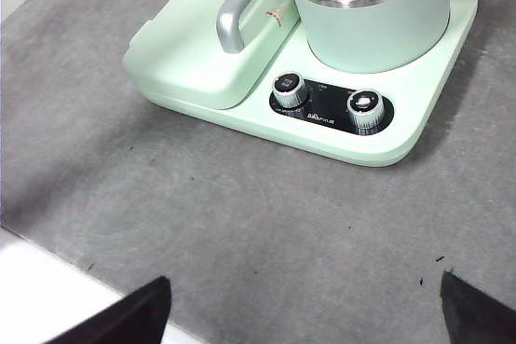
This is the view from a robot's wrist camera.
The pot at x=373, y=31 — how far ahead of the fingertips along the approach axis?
Approximately 307 mm.
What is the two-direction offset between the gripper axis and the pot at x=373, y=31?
Right: 62 mm; up: 66 mm.
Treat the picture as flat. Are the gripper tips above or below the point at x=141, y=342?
Above.
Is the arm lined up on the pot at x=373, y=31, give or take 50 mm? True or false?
False.
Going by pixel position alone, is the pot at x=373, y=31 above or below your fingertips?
Above.
